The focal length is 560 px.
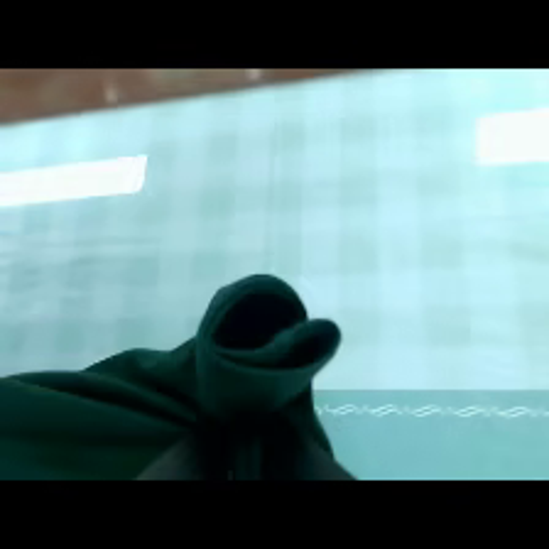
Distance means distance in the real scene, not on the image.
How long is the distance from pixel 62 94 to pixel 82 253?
24.0 centimetres

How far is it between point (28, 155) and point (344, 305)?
17.77 inches

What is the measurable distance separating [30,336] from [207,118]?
1.052ft

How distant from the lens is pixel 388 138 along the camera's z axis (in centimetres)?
58.3

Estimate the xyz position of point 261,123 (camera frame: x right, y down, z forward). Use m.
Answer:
(0.026, -0.205, 0.634)

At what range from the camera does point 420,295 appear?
51.8 cm

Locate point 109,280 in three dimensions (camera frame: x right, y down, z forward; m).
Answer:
(-0.142, -0.027, 0.619)

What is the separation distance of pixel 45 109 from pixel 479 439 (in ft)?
2.098

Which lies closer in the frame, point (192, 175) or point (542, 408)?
point (542, 408)

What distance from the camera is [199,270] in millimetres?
591

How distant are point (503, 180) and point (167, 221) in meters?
0.342

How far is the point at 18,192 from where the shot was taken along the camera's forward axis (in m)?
0.699

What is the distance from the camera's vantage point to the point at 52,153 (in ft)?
2.311

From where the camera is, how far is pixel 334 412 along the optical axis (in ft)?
1.642

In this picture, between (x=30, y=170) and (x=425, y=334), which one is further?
(x=30, y=170)

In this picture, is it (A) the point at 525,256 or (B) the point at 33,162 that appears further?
(B) the point at 33,162

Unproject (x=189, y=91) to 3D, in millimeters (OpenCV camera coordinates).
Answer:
(-58, -256, 675)

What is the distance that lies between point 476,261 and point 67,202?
0.458m

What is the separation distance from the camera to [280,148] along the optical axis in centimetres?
61.6

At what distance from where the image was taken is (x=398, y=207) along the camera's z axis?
55.5 cm

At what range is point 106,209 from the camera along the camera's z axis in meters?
0.651
